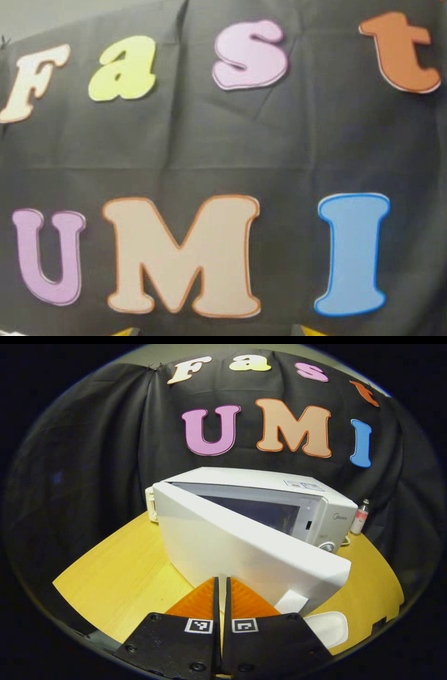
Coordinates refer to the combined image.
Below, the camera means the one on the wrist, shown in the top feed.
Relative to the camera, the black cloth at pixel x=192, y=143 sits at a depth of 782 mm.
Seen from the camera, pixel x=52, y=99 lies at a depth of 924 mm.
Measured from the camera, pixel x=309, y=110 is 739 mm away.
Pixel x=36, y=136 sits 902 mm from the camera.
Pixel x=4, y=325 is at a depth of 790 mm.
